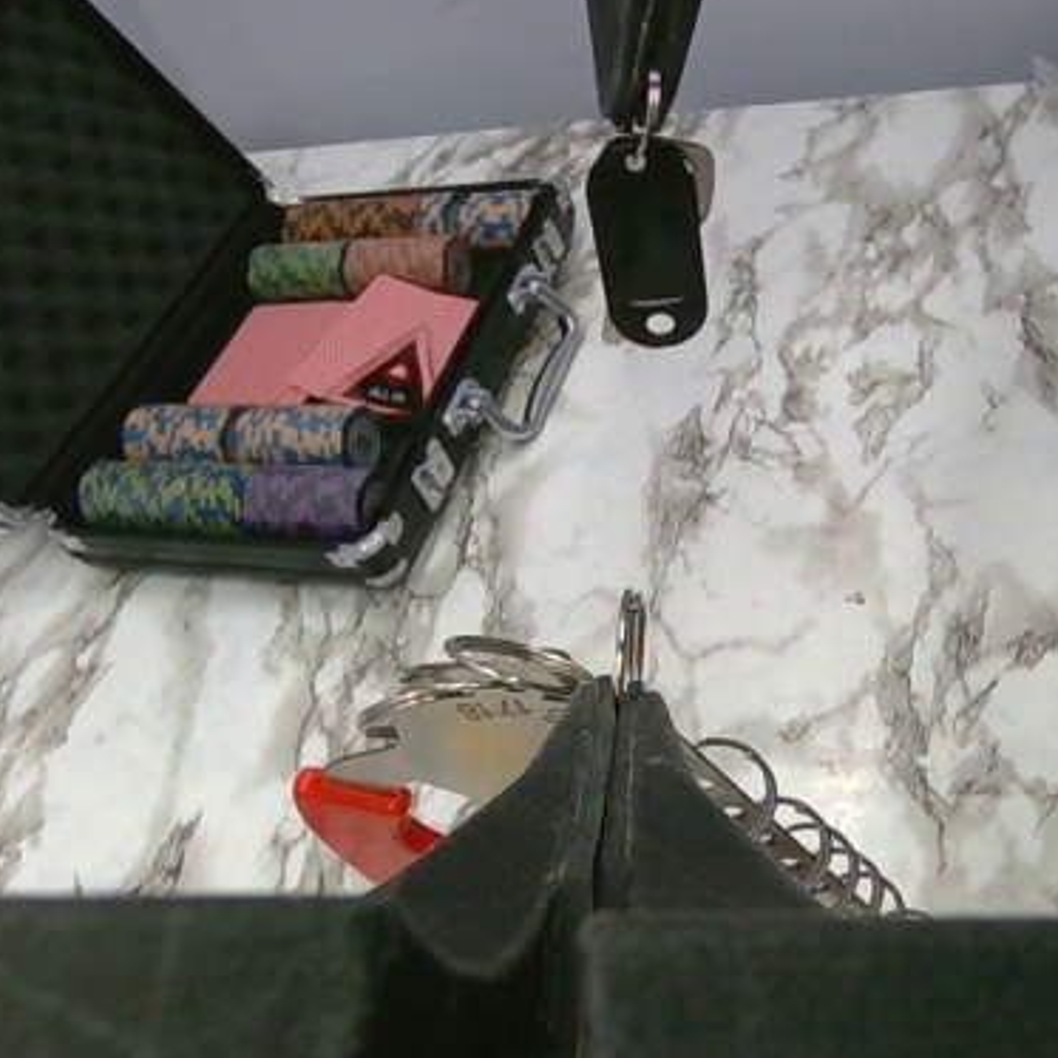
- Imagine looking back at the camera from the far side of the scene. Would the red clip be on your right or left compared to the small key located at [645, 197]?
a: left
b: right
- b
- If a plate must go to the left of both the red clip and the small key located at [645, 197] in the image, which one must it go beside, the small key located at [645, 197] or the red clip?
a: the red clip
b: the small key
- a
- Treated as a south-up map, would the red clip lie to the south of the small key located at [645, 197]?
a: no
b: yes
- a
